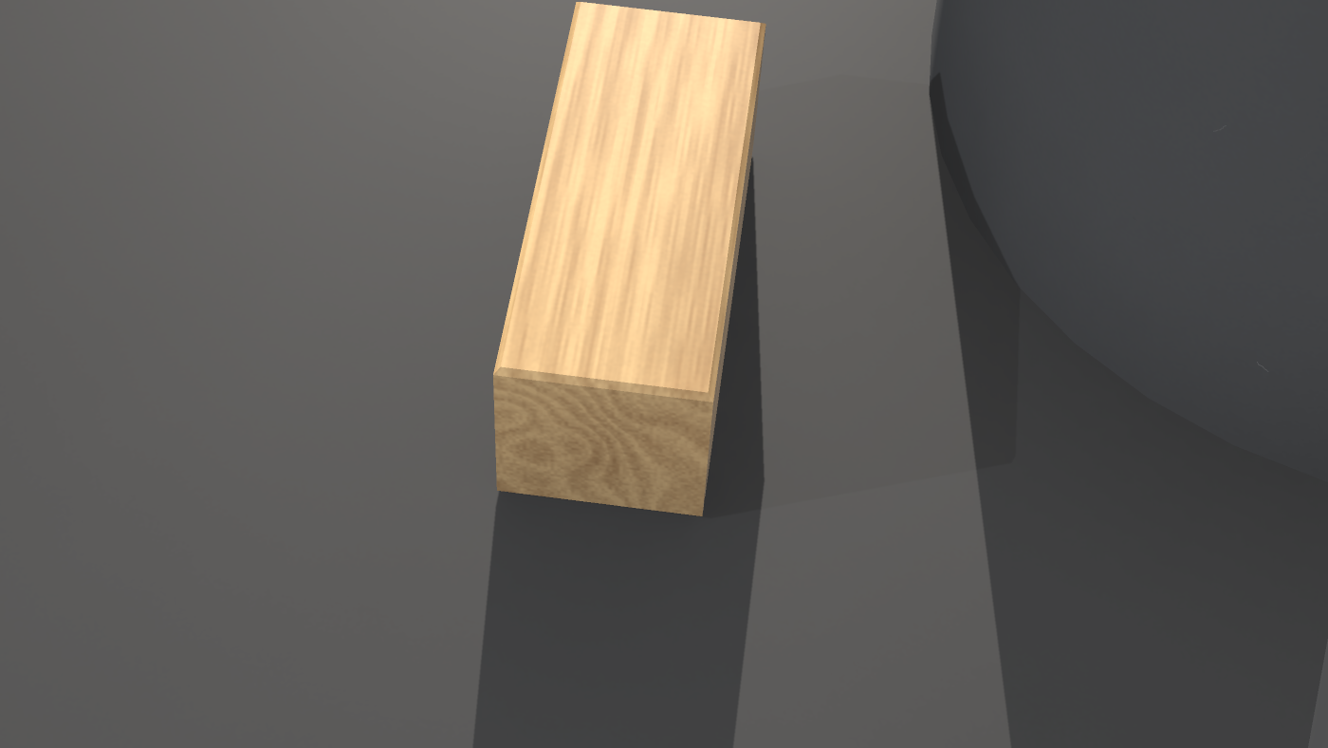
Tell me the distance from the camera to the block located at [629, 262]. 29.9 centimeters.
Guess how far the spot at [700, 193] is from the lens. 30.8 centimeters.
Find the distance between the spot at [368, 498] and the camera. 30.7 centimeters.
